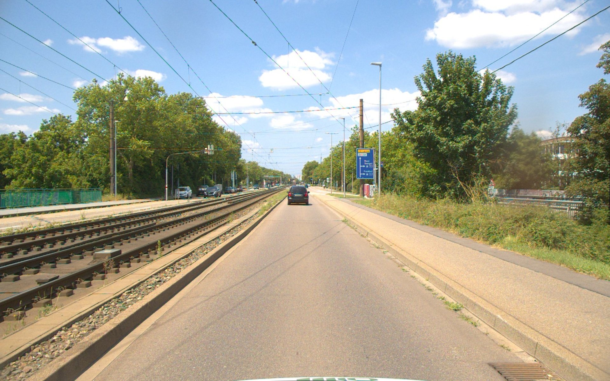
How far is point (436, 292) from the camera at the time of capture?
772 cm

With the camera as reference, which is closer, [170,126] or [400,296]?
[400,296]

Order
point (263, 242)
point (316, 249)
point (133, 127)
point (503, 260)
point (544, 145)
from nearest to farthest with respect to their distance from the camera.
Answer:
point (503, 260) → point (316, 249) → point (263, 242) → point (544, 145) → point (133, 127)

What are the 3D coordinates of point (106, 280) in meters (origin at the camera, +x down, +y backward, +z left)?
(1.31, -7.57, 3.00)

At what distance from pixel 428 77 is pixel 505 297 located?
1516 centimetres

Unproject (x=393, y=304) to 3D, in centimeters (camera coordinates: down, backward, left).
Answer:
(150, -689, -112)

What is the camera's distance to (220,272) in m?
9.41

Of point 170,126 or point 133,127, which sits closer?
point 133,127

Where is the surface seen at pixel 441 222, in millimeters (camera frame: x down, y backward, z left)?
(1105, -16869, -4312)

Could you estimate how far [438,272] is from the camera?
8.78m

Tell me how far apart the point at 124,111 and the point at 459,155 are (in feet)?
194

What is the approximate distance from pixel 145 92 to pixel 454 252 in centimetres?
5855

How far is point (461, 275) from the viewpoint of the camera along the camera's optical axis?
8.20m

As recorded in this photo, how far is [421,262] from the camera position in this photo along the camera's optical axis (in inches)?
382

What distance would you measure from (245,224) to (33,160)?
108ft

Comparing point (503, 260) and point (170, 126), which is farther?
point (170, 126)

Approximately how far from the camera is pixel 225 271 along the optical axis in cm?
937

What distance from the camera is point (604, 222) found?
76.3ft

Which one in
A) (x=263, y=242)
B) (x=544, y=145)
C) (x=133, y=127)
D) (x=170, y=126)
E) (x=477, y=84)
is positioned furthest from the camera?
(x=170, y=126)

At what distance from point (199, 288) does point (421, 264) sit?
13.8ft

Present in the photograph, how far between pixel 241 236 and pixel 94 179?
50222 mm

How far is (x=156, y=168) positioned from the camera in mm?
77441

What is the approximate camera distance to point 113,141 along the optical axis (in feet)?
198
